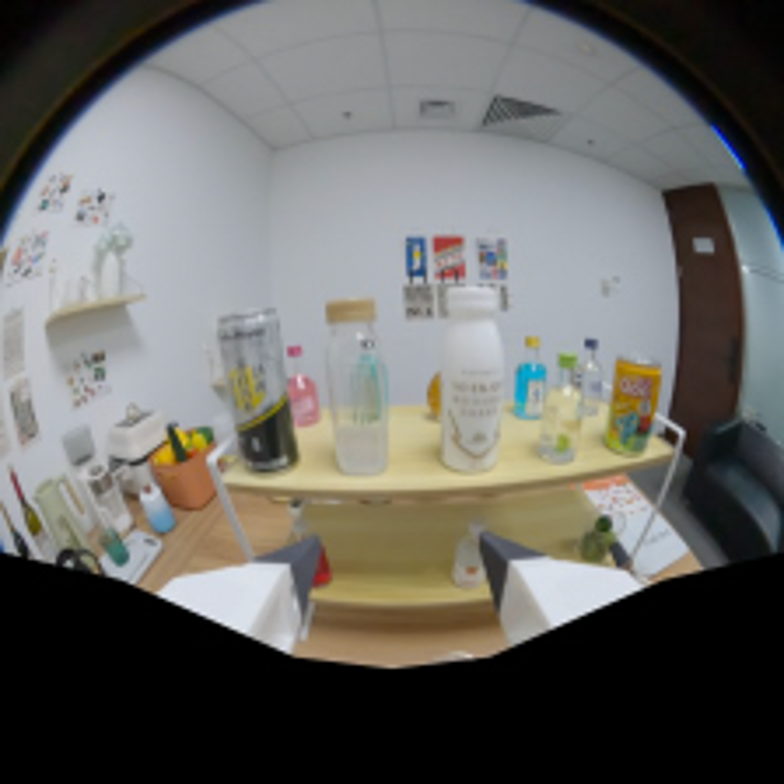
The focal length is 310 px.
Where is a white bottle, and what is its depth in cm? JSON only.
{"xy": [470, 379], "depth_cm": 22.3}
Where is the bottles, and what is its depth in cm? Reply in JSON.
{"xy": [470, 404], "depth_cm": 22.8}
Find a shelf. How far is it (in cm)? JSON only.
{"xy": [439, 477], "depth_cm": 24.5}
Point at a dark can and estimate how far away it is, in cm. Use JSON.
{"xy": [257, 393], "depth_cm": 23.1}
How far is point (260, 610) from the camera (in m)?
0.06
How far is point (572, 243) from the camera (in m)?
1.76
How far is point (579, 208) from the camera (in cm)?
166.5
